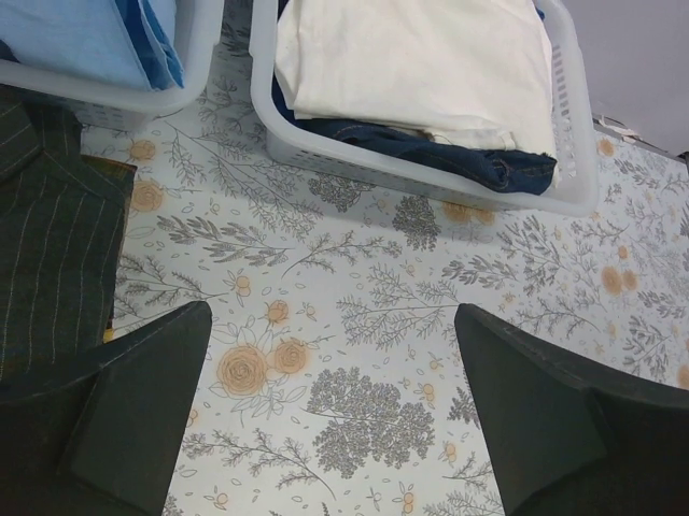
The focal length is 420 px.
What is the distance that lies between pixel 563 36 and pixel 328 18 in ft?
0.948

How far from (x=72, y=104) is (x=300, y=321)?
230 mm

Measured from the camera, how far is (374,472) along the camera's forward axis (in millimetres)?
360

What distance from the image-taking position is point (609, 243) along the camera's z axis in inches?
22.51

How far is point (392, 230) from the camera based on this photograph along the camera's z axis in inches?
16.80

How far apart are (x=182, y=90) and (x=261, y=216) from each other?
136 millimetres

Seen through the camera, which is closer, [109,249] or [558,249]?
[109,249]

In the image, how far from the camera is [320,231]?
1.286 feet

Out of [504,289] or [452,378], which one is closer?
[452,378]

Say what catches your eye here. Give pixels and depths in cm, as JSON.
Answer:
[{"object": "cream garments", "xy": [421, 65], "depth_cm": 36.3}, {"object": "dark pinstriped shirt", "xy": [54, 247], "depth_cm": 24.1}, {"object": "light blue shirt", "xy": [75, 38], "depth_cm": 20.0}]

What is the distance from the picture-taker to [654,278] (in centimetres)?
59.6

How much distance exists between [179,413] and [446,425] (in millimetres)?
335

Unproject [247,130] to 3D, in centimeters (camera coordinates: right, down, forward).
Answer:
(-8.1, -12.0, 38.5)

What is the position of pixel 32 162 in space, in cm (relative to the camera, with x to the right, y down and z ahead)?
(-18.0, -5.9, 24.7)

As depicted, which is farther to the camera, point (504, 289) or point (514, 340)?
point (504, 289)

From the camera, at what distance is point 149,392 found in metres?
0.103

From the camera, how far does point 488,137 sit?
13.74 inches

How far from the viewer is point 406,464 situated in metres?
0.374
